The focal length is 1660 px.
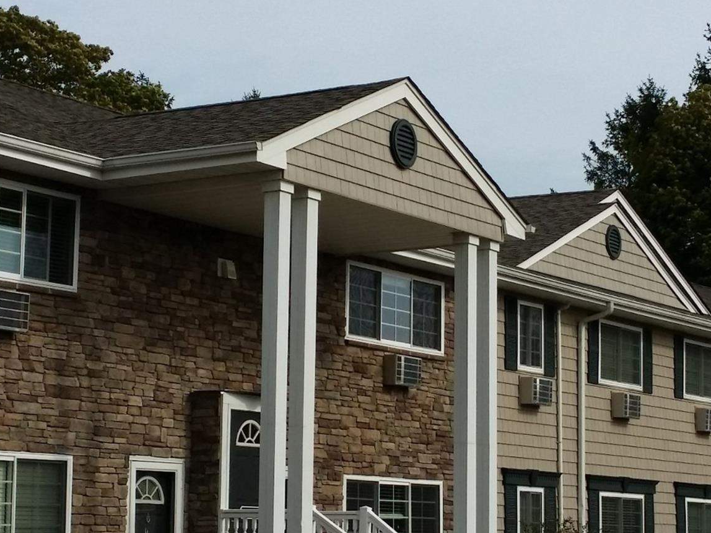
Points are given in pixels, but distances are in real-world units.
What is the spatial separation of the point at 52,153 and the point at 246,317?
380cm

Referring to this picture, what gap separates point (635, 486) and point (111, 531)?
10.8m

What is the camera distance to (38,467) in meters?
16.0

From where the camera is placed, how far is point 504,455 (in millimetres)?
22363

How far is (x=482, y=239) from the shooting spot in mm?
18847

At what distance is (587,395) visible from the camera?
2415 cm

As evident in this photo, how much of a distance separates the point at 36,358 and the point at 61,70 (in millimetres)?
26247

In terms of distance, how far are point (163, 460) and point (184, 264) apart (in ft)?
6.85

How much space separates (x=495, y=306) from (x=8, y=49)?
24.6 meters

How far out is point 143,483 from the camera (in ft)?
56.5

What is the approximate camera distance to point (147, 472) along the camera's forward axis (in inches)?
679

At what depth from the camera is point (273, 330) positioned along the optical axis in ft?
51.4

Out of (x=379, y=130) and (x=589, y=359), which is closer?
(x=379, y=130)

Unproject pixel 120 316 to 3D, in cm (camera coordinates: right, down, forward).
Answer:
(-239, 50, 1690)

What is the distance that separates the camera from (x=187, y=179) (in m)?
15.9

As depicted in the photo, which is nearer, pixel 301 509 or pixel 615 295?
pixel 301 509

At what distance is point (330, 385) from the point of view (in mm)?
19609

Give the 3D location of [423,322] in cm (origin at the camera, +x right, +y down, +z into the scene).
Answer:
(88, 73, 2151)

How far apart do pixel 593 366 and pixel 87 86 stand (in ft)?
68.0

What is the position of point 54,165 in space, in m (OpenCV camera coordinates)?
(-2.83, -0.95, 15.65)

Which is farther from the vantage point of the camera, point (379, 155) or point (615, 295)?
point (615, 295)
